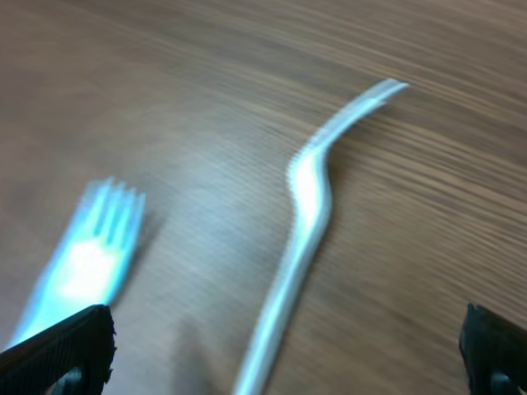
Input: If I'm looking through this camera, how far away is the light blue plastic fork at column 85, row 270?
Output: That's 14.0 cm.
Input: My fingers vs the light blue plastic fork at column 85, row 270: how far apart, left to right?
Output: Around 7.8 cm to the left.
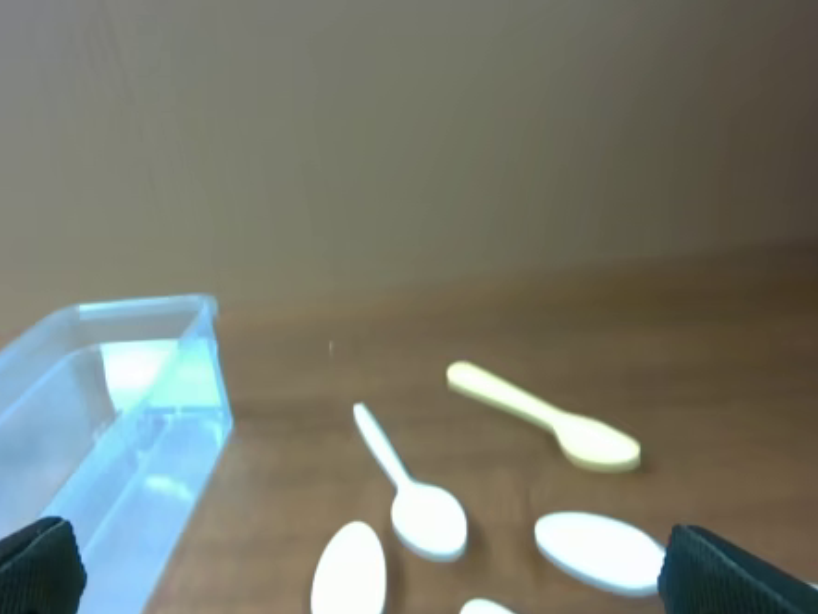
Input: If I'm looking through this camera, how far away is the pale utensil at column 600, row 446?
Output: That's 36.4 cm.
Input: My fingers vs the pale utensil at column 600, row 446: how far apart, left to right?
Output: Around 13.8 cm to the right.
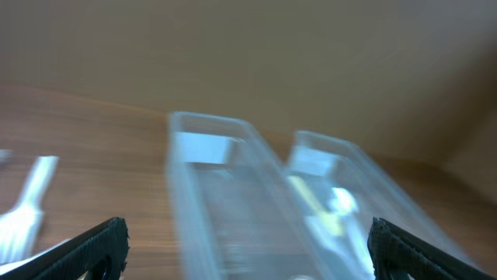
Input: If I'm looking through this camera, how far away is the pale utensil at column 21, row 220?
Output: That's 26.0 cm.
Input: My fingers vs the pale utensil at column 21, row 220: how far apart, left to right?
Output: Around 23.6 cm to the left.
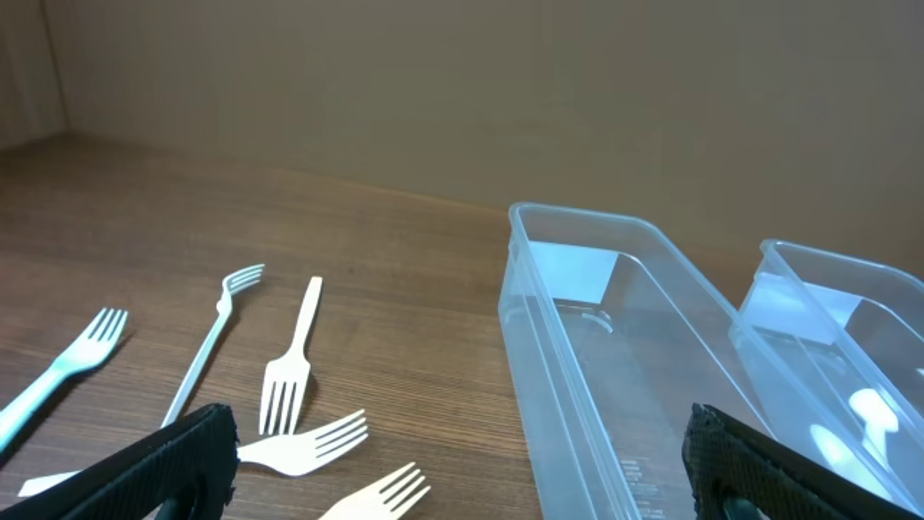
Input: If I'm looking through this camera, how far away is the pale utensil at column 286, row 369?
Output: That's 31.7 cm.
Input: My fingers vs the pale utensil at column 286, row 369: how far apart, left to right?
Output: Around 11.9 cm to the left.
